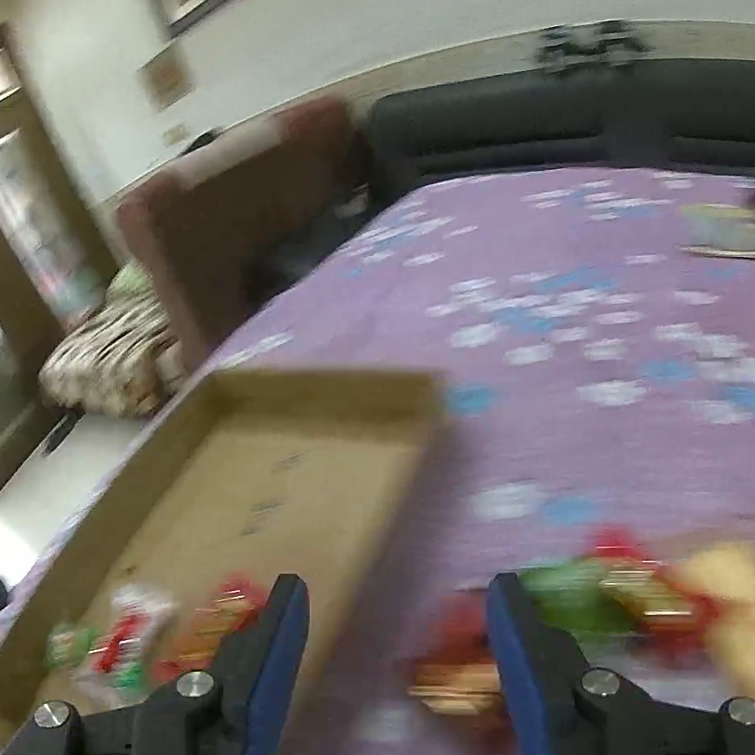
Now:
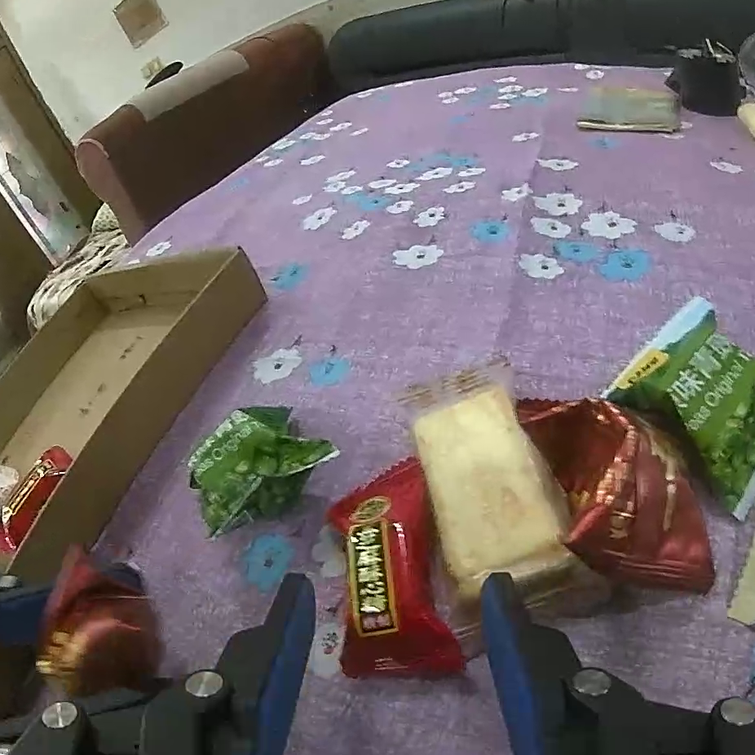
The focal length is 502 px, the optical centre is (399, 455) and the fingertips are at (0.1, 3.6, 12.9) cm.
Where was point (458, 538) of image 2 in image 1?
[749, 660]
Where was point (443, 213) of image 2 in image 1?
[615, 346]
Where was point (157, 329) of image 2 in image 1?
[329, 446]
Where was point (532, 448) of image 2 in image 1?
out of view
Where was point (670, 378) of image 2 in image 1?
out of view
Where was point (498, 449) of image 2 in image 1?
out of view
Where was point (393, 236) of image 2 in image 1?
[573, 368]
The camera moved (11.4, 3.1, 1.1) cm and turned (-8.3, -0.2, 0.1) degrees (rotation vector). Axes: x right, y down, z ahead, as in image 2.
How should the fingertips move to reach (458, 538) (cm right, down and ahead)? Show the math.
Match in image 1: (749, 660)
Lens distortion: too large to triangulate
Depth by eye ≈ 13.9 cm
Right of the camera = (x − centre x) × depth ÷ focal length = (458 − 399) × 13.9 ÷ 502 = 1.6 cm
Down from the camera = (y − centre y) × depth ÷ focal length = (538 − 455) × 13.9 ÷ 502 = 2.3 cm
From the fingertips = (right, down, depth) − fingertips = (1.6, 2.3, 13.9) − (0.1, 3.6, 12.9) = (1.5, -1.3, 1.0) cm
Would the fingertips close on that exact spot? maybe
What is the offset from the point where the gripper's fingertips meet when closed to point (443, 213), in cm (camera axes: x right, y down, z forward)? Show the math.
Match in image 1: (615, 346)
Lens distortion: too large to triangulate
Depth by eye ≈ 27.3 cm
Right of the camera ≈ 2.6 cm
Down from the camera ≈ -14.4 cm
From the fingertips = (right, down, depth) − fingertips = (2.6, -14.4, 27.3) − (0.1, 3.6, 12.9) = (2.5, -18.0, 14.4) cm
Would the fingertips close on that exact spot? no
